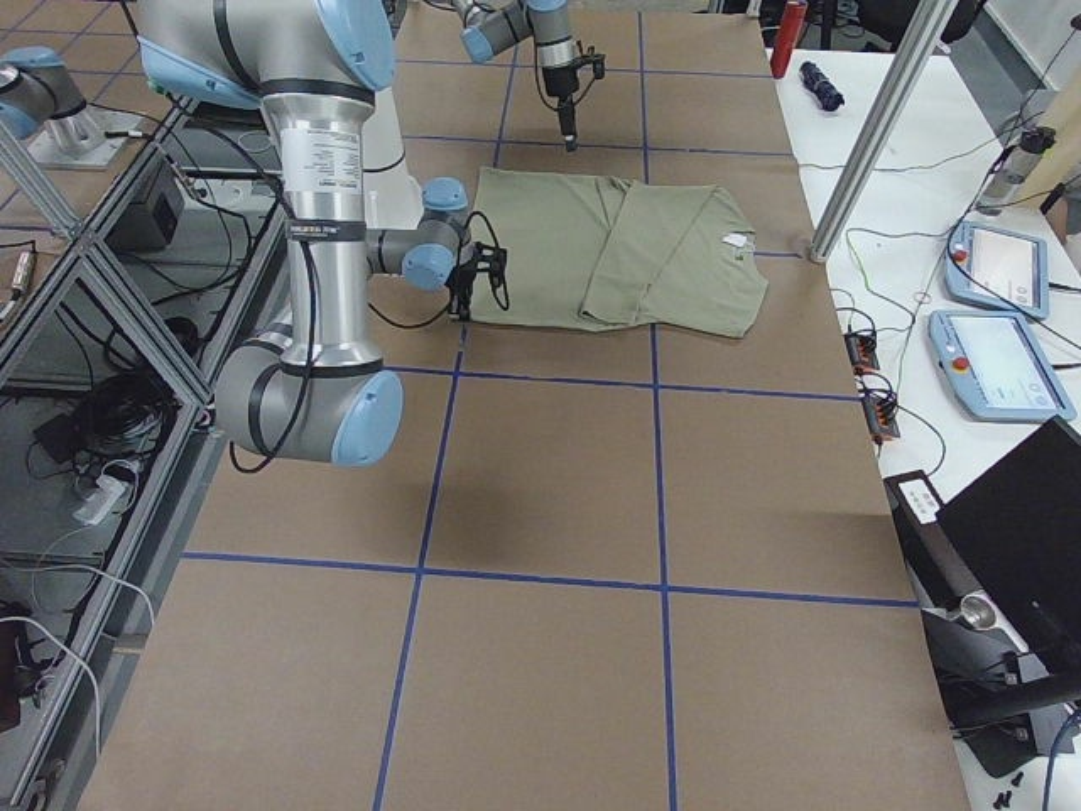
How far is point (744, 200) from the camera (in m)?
1.57
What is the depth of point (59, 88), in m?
1.59
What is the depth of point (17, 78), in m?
1.48
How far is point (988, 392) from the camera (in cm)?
131.8
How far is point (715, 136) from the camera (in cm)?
172.7
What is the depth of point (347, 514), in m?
1.08
